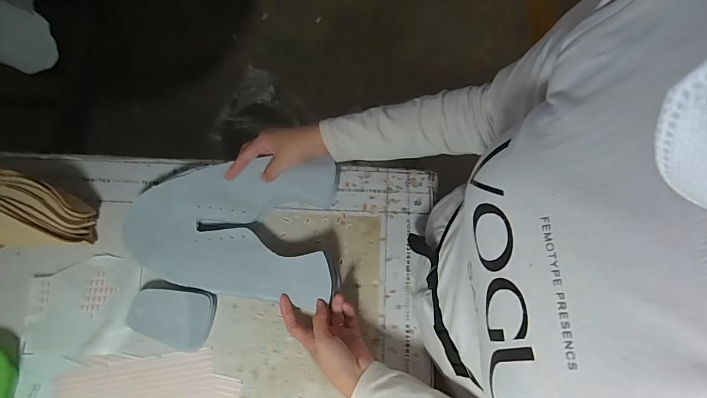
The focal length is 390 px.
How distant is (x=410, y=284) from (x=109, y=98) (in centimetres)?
168.6

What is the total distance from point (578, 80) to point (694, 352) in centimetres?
15.1

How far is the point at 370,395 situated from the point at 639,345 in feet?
0.968

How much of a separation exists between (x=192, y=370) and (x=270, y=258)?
176 millimetres

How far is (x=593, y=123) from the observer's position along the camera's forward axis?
0.686 ft

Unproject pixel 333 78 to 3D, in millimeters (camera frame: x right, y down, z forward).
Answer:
(-81, -479, 1530)

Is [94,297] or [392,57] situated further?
[392,57]

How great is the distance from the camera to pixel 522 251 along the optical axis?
0.764ft

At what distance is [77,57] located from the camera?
149.3 centimetres

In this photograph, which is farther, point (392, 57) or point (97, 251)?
point (392, 57)

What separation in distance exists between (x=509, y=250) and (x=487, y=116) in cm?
23.0

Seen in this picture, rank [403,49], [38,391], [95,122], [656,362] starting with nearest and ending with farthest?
[656,362] → [38,391] → [403,49] → [95,122]

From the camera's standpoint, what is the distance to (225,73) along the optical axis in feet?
5.719

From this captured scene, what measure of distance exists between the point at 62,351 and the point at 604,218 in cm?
62.1

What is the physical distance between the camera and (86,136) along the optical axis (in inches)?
67.60

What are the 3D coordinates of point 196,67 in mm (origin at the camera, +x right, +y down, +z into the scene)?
(-682, -572, 1677)

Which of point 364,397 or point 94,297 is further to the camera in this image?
point 94,297

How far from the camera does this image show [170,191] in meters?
0.527

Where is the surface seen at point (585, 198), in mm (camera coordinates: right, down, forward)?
(123, 0, 205)

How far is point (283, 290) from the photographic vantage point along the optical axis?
497 millimetres

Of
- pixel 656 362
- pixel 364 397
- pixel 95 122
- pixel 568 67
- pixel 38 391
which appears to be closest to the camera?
pixel 656 362

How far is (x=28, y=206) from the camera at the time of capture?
48.5 cm

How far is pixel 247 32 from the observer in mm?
1664
